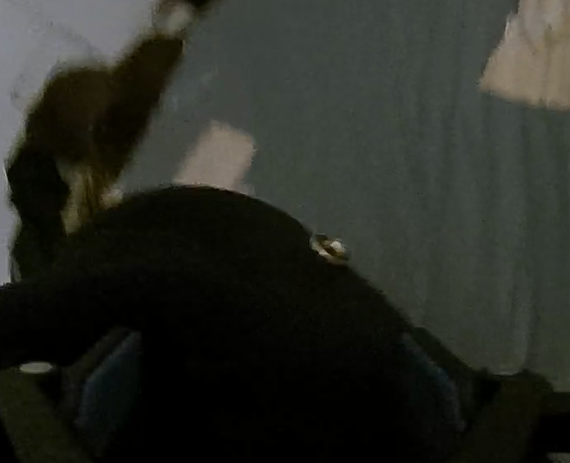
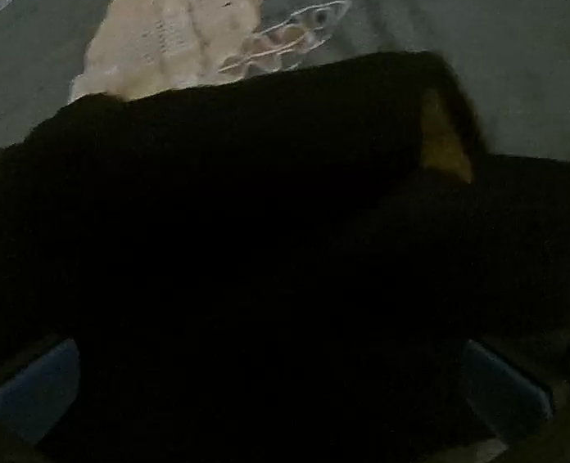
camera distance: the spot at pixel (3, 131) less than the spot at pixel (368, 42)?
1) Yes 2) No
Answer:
2
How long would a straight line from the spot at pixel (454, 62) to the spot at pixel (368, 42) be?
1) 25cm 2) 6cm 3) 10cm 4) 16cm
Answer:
2
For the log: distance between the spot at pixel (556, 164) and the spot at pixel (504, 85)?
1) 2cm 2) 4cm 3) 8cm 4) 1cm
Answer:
3
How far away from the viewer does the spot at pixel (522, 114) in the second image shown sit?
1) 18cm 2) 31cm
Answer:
2
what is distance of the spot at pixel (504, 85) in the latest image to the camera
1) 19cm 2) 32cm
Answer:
2
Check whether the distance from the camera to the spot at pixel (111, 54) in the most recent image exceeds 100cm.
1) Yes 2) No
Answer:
2
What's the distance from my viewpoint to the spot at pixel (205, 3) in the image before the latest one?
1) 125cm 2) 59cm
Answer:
1
